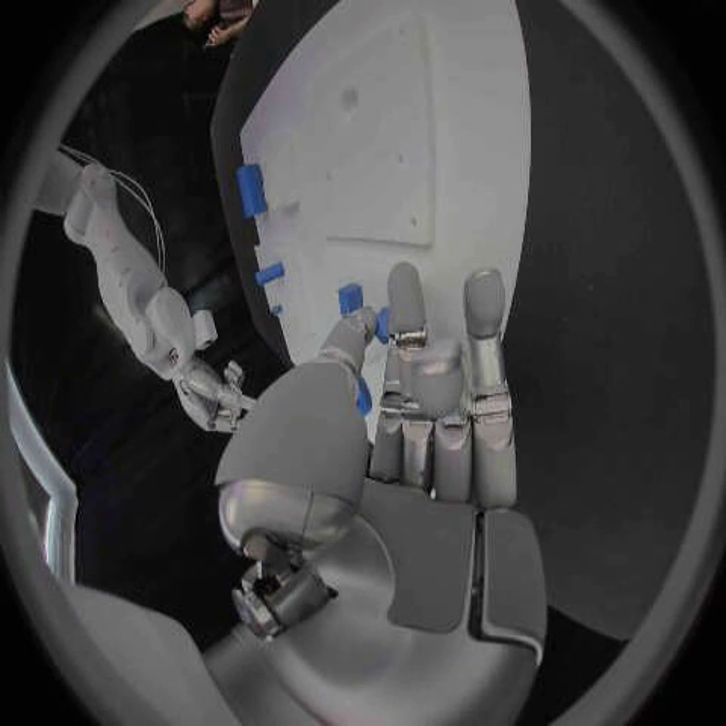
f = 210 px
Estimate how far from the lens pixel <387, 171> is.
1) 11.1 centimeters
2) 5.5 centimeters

1

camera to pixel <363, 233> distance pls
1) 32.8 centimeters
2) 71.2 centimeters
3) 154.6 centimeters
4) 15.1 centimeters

4

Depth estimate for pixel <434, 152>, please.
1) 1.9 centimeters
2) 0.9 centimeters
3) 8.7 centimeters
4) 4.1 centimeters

3

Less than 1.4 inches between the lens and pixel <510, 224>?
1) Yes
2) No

2

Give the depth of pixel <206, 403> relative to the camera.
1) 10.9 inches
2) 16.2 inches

1

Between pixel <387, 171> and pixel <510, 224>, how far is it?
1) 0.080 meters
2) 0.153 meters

1

